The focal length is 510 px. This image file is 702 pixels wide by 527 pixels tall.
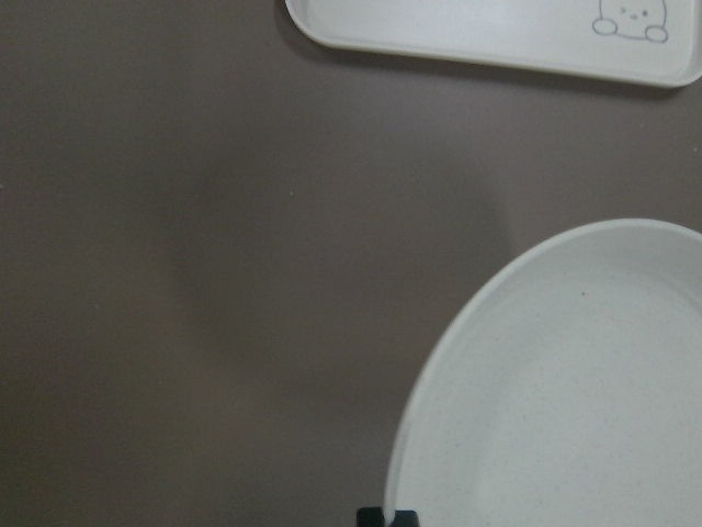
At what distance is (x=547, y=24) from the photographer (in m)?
0.35

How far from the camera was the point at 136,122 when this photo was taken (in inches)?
12.53

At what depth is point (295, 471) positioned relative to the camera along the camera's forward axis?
332 millimetres

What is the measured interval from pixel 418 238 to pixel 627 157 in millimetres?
166

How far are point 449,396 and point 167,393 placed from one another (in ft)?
0.67

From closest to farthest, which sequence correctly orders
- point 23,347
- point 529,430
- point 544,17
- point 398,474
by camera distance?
1. point 398,474
2. point 529,430
3. point 23,347
4. point 544,17

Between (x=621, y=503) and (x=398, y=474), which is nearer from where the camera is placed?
(x=398, y=474)

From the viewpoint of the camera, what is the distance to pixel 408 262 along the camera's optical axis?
13.51 inches

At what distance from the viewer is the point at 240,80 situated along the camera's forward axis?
32.8 centimetres

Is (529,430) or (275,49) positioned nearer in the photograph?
(529,430)

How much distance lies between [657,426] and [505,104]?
230mm

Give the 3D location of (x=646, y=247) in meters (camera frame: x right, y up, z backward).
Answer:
(0.117, 0.007, -0.202)

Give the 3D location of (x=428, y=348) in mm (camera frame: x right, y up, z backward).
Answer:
(52, -55, -345)

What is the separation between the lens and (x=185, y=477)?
0.32 m

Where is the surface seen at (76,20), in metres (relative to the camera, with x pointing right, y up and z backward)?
(-0.170, 0.152, -0.314)

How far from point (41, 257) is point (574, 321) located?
0.30 metres

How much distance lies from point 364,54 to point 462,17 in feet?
0.24

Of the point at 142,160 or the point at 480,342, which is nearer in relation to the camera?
the point at 480,342

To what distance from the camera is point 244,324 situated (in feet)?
1.07

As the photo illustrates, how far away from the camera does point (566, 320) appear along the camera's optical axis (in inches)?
7.88

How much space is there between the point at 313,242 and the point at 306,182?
0.04 metres

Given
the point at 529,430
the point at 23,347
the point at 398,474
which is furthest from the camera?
the point at 23,347

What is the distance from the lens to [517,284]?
0.634ft
